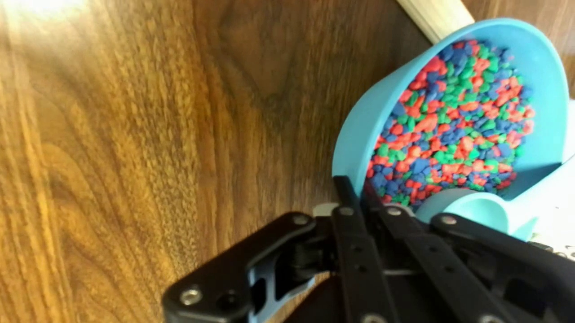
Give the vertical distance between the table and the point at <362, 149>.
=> Its height is 69 mm.
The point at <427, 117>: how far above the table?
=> Its height is 44 mm.
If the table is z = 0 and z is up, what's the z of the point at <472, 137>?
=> It's 45 mm up.
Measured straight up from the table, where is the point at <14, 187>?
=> Its height is 0 mm.
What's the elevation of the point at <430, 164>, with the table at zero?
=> Its height is 44 mm.
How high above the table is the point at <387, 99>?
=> Its height is 68 mm.
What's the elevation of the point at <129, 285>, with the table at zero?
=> It's 0 mm up.
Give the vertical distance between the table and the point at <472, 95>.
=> It's 47 mm up.
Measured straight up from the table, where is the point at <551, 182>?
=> It's 69 mm up.
